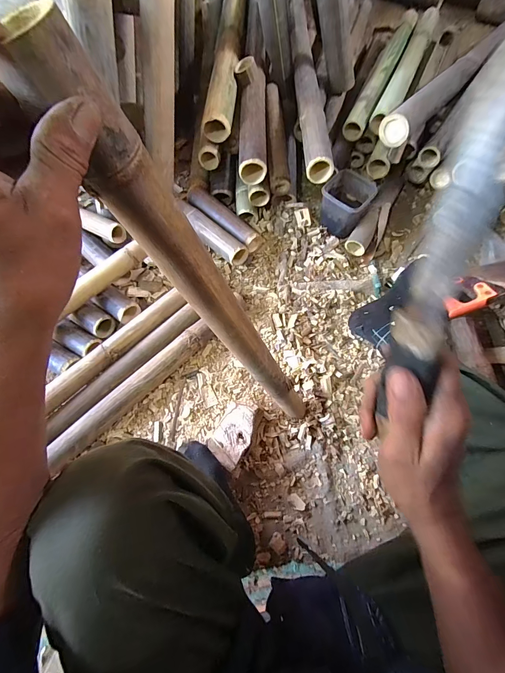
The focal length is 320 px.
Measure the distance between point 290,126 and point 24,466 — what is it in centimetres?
106.1

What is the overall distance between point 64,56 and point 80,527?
10.24 inches

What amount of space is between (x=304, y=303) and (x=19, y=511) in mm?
672

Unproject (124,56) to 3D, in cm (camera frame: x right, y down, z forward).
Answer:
(-31.9, -70.2, 79.1)

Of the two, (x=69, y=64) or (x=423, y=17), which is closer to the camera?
(x=69, y=64)

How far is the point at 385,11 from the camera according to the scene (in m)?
1.362

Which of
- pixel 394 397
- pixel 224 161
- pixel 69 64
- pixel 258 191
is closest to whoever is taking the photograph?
pixel 69 64

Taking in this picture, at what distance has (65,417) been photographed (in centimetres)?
64.8

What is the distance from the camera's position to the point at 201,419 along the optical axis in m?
0.686

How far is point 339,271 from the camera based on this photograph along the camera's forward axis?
81.2 cm

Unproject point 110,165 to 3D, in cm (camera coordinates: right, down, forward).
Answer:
(-9.0, -10.8, 20.0)

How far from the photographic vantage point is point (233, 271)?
0.824 metres

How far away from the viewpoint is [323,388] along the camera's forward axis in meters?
0.691

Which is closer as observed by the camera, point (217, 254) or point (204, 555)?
point (204, 555)

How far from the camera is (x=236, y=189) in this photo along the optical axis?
907mm

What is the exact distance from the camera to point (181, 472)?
0.263 m

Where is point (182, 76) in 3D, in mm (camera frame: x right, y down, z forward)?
(-216, -797, 971)

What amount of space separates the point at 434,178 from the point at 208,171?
2.018 feet

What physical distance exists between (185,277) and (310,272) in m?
0.581

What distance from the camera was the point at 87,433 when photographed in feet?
2.076

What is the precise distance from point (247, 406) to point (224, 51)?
98.2cm

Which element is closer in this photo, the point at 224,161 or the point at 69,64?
the point at 69,64

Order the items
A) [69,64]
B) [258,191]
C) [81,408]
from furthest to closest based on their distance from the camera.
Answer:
[258,191] > [81,408] > [69,64]
